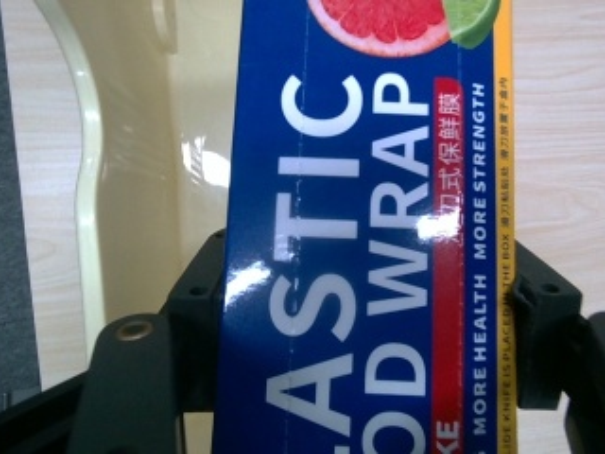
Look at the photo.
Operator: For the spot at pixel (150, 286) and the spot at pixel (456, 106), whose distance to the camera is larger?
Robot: The spot at pixel (150, 286)
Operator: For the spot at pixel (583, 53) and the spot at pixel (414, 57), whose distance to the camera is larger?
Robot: The spot at pixel (583, 53)
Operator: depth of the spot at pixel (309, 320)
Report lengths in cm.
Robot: 7.4 centimetres
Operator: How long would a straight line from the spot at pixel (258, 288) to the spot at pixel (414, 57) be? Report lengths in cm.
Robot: 5.4 centimetres
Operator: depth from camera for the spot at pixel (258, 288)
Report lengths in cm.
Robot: 7.5 centimetres
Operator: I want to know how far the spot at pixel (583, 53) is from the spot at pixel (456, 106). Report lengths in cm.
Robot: 40.8 centimetres
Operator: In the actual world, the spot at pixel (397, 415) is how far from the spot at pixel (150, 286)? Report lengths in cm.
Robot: 22.6 centimetres
